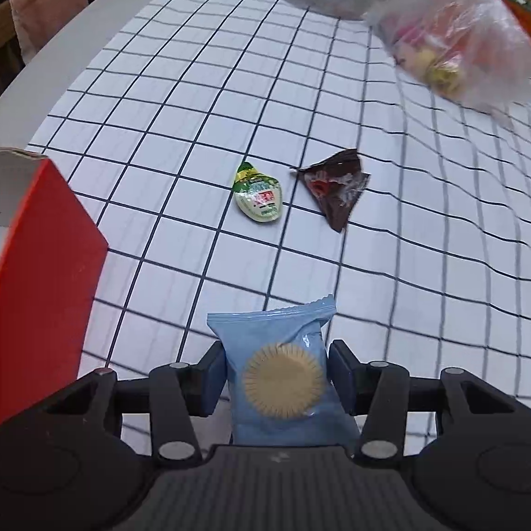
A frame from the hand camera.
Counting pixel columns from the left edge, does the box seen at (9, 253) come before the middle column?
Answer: Yes
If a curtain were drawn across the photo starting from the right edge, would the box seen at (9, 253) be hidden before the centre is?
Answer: No
